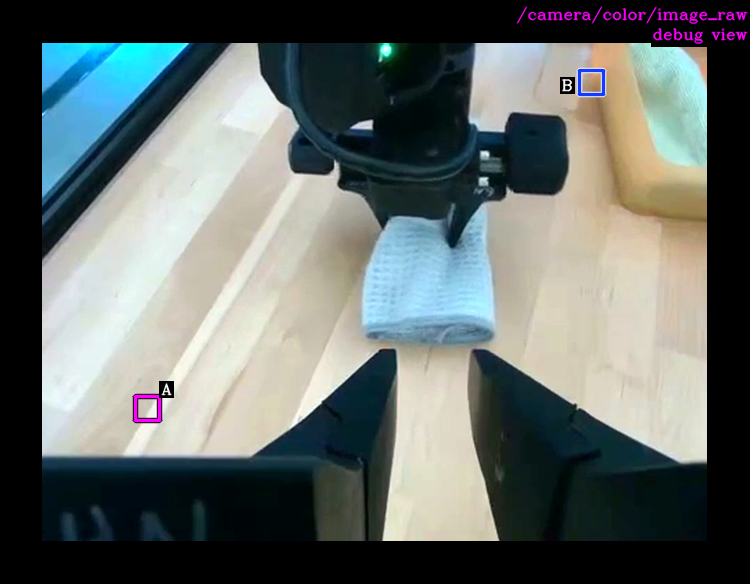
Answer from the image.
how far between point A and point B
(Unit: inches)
Approximately 20.9 inches.
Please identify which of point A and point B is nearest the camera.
Point A.
